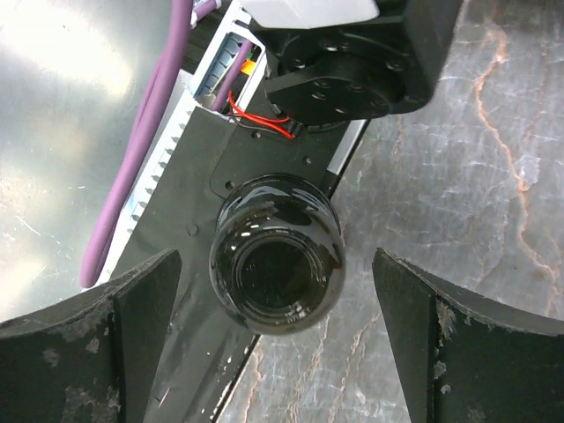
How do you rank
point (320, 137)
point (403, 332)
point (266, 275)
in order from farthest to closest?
point (320, 137) → point (266, 275) → point (403, 332)

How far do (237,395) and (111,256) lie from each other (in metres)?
0.137

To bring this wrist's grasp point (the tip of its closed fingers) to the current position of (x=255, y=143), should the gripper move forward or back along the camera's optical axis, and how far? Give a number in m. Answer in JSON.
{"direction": "forward", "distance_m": 0.096}

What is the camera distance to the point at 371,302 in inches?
9.87

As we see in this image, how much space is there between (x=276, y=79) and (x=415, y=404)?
0.460 feet

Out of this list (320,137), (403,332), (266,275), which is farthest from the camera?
(320,137)

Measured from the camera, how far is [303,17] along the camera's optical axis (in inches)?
4.38

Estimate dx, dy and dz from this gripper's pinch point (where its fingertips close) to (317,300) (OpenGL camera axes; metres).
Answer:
(0.019, -0.019, -0.005)

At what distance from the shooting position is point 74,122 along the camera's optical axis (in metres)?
0.254

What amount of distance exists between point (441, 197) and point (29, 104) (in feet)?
1.028

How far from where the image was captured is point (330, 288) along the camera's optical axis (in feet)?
0.506

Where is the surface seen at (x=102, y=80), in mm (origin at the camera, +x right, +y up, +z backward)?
(-132, 98, -254)

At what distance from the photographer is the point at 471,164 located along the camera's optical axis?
0.251m

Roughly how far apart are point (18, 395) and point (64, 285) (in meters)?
0.225

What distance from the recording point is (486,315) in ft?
0.261

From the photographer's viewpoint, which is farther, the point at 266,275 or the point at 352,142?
the point at 352,142

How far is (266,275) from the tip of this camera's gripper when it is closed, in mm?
10

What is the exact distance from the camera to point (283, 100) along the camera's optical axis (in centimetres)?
16.6

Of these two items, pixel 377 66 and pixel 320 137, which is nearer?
pixel 377 66

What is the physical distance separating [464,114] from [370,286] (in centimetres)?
14.5

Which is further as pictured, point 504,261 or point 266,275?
point 504,261

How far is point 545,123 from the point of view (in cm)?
25.1

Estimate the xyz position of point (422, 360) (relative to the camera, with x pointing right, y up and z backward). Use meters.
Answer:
(0.042, -0.044, -0.102)

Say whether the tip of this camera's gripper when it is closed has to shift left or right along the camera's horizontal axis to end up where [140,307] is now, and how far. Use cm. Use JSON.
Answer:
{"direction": "left", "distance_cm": 4.3}

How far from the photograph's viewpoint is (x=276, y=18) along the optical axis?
11.8 centimetres

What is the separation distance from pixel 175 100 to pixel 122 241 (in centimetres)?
11.1

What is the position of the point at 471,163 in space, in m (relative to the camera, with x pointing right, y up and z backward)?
(0.141, 0.036, -0.251)
